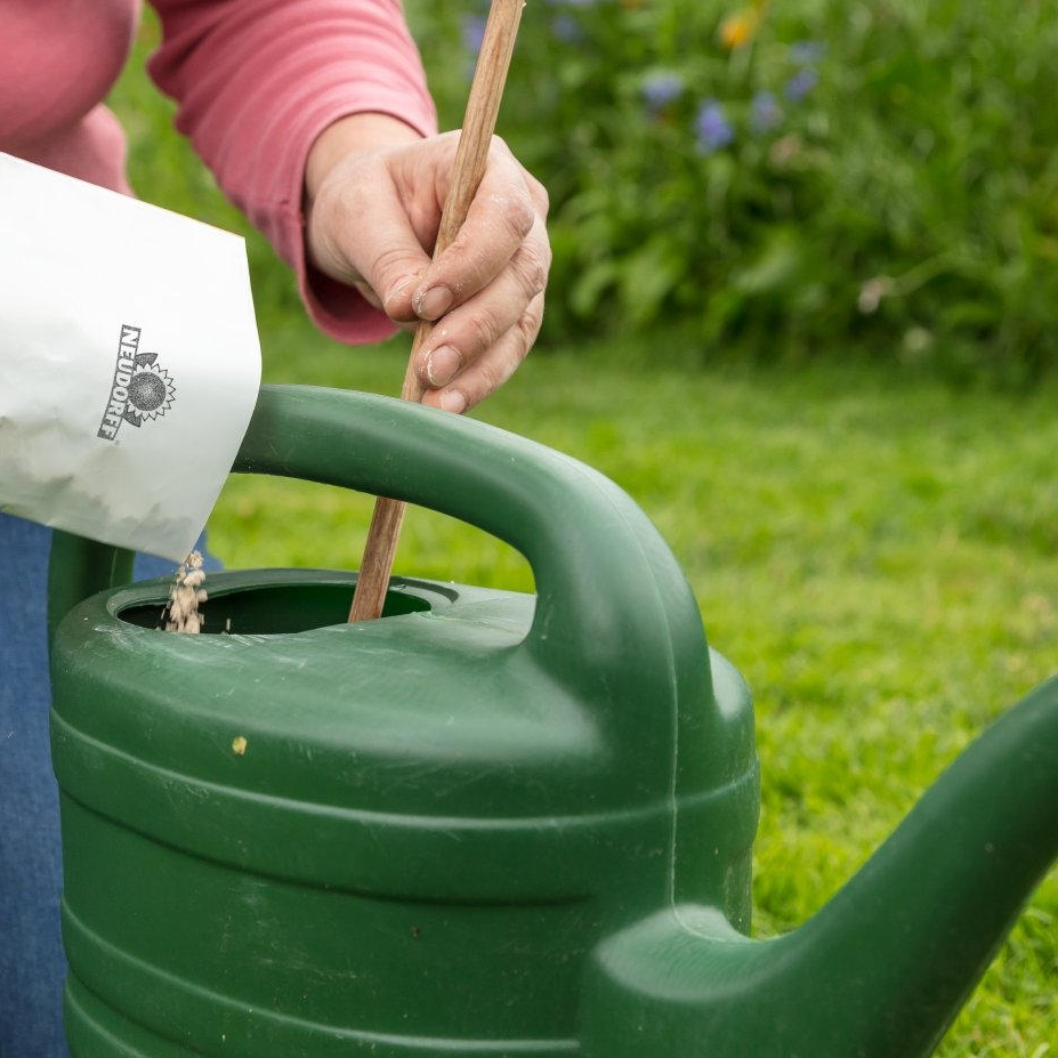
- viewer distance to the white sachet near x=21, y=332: 0.849 m
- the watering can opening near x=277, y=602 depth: 0.977 m
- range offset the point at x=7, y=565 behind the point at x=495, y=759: 0.335 m
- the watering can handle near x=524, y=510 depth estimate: 0.829 m
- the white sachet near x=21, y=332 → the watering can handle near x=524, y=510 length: 0.154 m
